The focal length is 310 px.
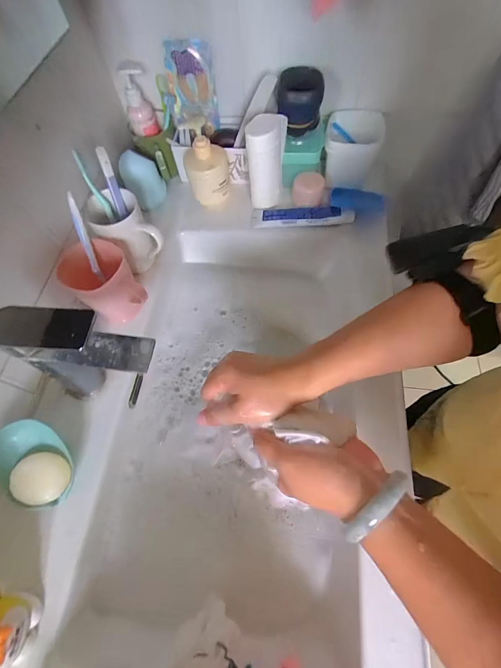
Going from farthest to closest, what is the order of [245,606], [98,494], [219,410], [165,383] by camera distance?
[165,383] > [98,494] > [245,606] > [219,410]

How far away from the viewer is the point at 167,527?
1.360ft

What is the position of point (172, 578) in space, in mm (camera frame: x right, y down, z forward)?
(-95, 301, 384)

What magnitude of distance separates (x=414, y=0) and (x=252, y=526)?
2.909 feet

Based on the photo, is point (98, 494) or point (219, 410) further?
point (98, 494)

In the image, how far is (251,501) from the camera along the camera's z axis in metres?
0.427

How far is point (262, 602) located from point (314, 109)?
69.2cm

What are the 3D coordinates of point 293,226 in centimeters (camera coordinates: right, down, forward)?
(7.8, -19.4, 56.3)

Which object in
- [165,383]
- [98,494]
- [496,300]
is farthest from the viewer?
[165,383]

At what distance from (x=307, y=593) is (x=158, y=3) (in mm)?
857

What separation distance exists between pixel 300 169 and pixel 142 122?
0.298m

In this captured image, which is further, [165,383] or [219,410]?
[165,383]

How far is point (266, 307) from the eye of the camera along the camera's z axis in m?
0.578

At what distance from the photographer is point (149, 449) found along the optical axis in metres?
0.470

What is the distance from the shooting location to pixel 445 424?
14.46 inches

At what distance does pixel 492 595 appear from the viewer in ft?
0.674

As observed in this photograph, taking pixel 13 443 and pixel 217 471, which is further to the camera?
pixel 217 471

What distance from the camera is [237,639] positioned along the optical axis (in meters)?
0.344

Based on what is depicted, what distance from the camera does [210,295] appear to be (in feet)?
1.919

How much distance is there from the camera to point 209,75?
534 millimetres

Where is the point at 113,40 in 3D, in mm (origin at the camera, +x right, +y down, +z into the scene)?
(-226, -485, 516)

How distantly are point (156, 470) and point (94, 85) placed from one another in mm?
661

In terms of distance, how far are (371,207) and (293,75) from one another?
0.232m
